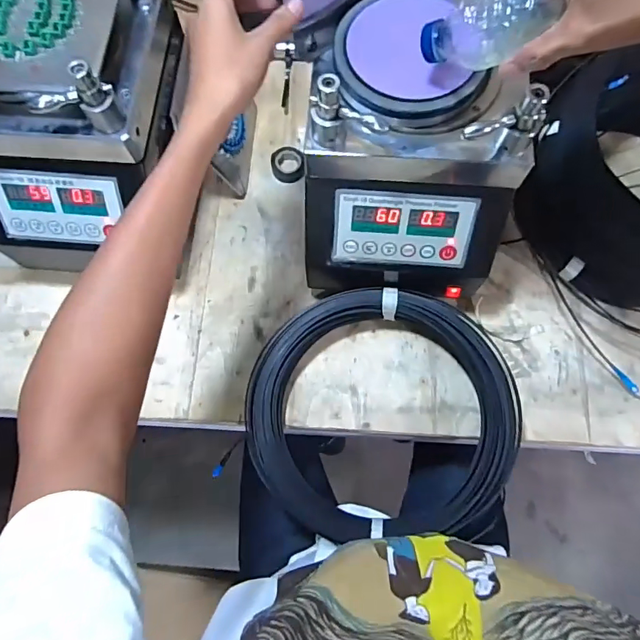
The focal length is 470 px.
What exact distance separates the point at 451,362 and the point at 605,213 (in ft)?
0.84

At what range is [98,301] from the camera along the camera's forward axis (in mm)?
316

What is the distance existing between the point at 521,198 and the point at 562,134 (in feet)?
0.34

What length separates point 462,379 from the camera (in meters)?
0.62

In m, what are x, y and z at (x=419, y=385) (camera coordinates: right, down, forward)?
(0.133, 0.087, 0.621)

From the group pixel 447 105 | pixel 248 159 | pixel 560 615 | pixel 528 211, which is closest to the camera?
pixel 560 615

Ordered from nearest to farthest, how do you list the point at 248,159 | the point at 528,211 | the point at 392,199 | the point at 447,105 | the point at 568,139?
the point at 447,105
the point at 392,199
the point at 568,139
the point at 528,211
the point at 248,159

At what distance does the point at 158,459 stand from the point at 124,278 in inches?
40.95

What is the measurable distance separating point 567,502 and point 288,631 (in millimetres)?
1341

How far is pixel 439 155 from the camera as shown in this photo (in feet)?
1.50

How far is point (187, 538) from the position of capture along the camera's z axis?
125.2 cm

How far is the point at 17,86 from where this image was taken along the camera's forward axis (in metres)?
0.45

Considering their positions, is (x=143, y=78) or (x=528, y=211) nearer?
(x=143, y=78)

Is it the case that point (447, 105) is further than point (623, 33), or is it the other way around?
point (447, 105)

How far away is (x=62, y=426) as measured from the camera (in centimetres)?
28.8

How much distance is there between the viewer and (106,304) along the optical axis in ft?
1.04

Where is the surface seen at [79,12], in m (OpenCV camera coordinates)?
(-0.235, -0.300, 0.455)

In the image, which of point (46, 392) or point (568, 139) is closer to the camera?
point (46, 392)

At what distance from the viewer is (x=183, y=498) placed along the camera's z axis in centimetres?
127.0

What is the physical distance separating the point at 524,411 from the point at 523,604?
37.1cm

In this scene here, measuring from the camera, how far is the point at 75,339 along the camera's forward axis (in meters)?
0.31

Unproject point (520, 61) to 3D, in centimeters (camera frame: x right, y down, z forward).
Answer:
(14.5, -18.8, 33.9)

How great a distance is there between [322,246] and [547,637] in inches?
16.06
